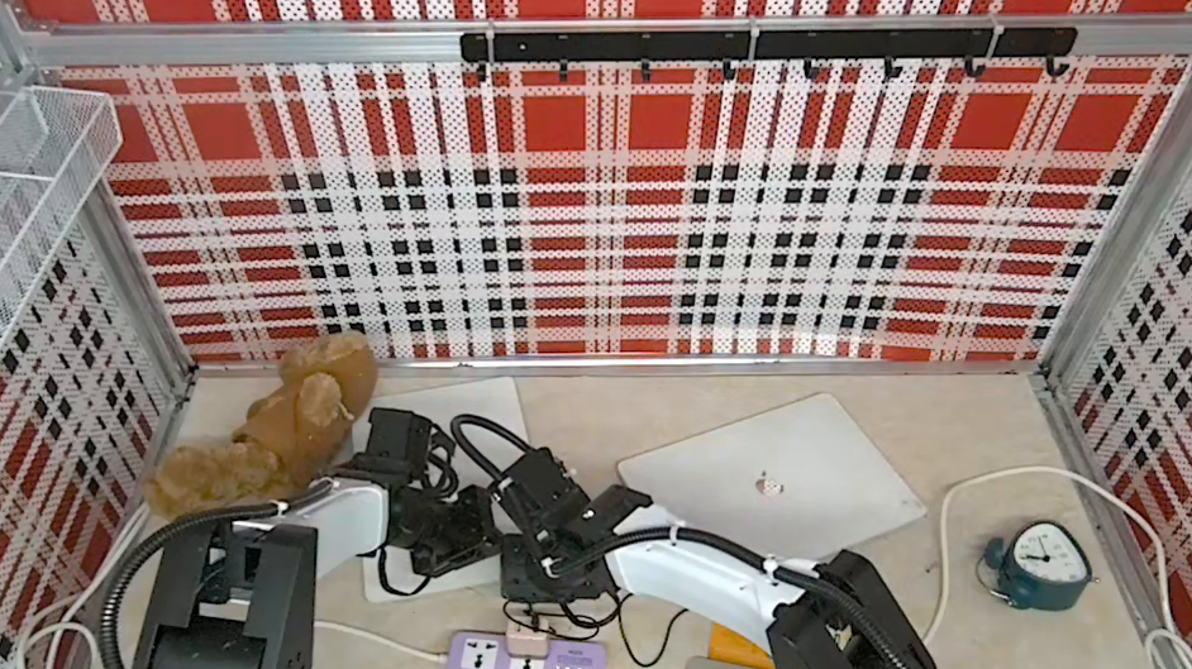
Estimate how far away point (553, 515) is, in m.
0.817
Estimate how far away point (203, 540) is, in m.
0.586
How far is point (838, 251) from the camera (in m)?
1.159
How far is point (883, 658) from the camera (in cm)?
63.4
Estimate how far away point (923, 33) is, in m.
0.914
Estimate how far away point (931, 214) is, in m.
1.109
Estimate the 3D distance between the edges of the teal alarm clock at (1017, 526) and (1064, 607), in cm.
9.5
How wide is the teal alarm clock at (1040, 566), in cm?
10.1
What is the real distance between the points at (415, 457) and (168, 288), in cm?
51.3
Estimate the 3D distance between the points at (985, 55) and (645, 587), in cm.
62.7
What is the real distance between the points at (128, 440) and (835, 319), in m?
0.938
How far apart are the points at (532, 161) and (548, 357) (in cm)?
28.9
